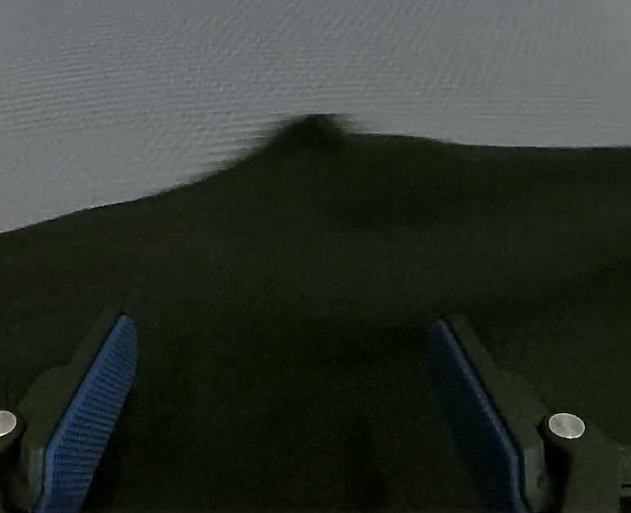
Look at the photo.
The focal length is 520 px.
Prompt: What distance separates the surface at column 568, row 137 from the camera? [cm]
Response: Around 30 centimetres

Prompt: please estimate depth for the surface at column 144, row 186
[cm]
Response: Around 24 centimetres

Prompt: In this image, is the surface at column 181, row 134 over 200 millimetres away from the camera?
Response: Yes

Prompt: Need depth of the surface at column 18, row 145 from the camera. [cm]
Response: Around 23 centimetres

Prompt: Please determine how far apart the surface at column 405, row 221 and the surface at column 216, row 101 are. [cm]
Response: Around 12 centimetres

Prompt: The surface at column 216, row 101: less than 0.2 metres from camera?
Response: No

